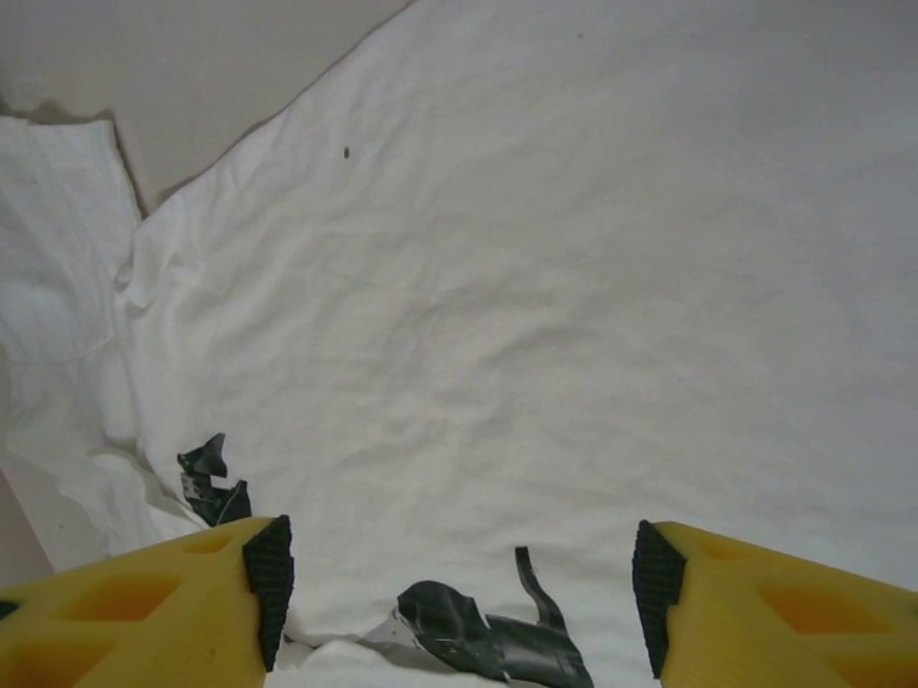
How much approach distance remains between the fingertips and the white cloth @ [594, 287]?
0.11m from the fingertips.
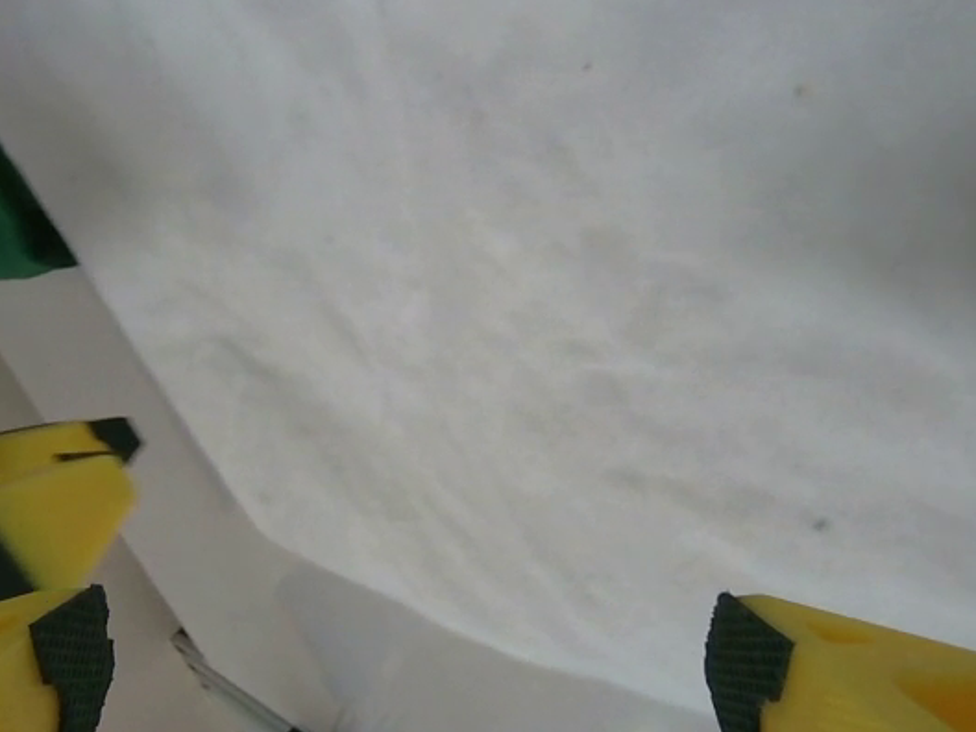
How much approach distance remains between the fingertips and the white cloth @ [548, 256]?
0.09m from the fingertips.
